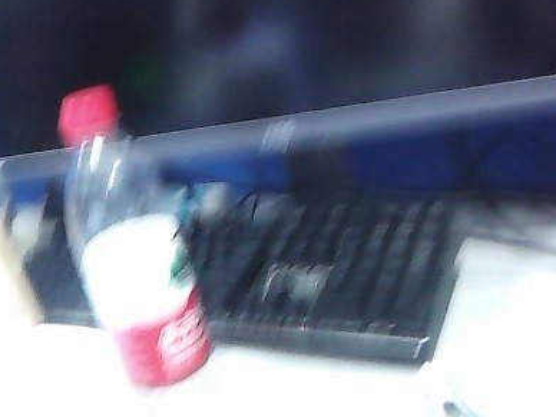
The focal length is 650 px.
(1) For alignment with the keyboard seen at [330, 272], what lateral step should the arm take (millimeters)? A rough figure will do. Just the number. Count right as positive.
Solution: +81
(2) Which way should I jog the tool to line it up with the red-capped bottle seen at [132, 257], left or right?
Solution: left
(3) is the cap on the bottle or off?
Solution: The cap is on the bottle.
(4) Please estimate how far the red-capped bottle seen at [132, 257] lies ahead of the gripper tips along its pointing axis. (in millimeters) A rough figure will do. Just the number.
Solution: 233
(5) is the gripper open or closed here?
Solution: can't tell, gripper not clearly visible
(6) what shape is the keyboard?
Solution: It's a flat, elongated rectangle.
